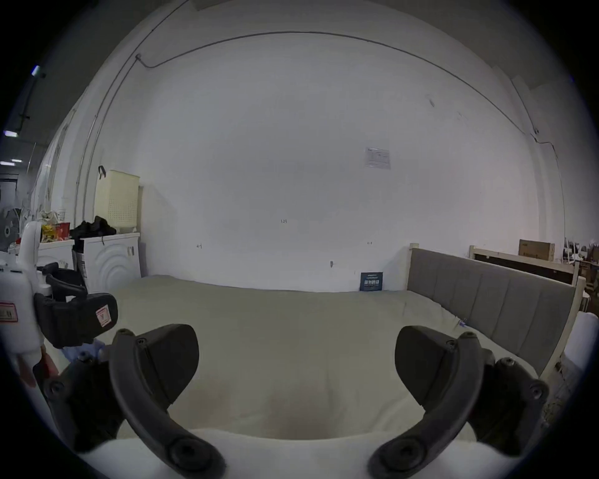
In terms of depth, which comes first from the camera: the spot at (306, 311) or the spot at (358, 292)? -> the spot at (306, 311)
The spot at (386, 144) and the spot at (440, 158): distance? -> 0.578 m
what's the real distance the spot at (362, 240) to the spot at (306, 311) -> 0.646 m
